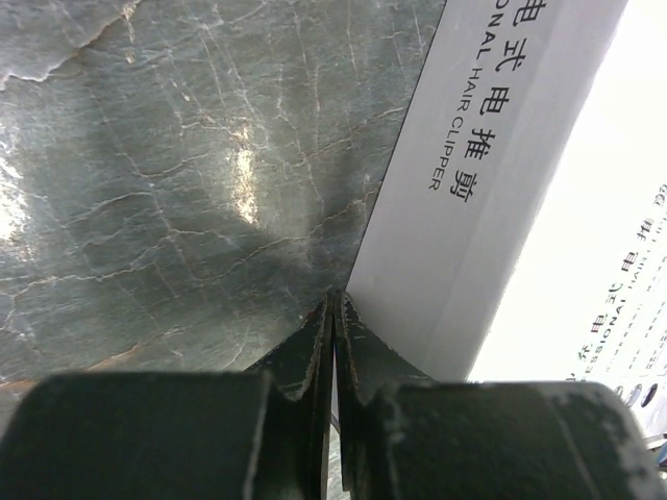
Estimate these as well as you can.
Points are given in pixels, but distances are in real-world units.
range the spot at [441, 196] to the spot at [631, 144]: 5.1cm
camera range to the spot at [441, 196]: 12.5cm
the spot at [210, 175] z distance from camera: 11.6cm
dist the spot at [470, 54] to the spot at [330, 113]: 4.5cm
